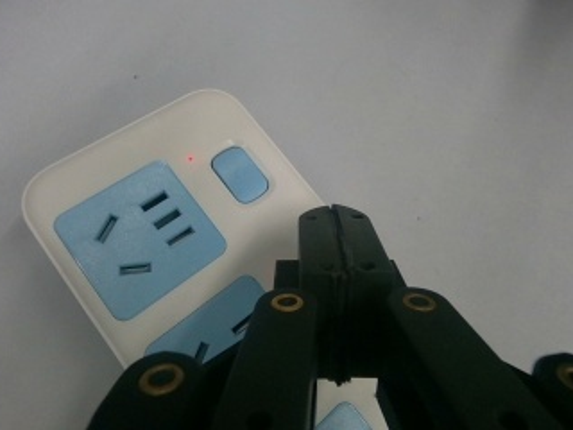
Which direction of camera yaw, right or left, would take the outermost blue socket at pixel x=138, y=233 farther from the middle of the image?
right
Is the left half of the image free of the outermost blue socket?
no
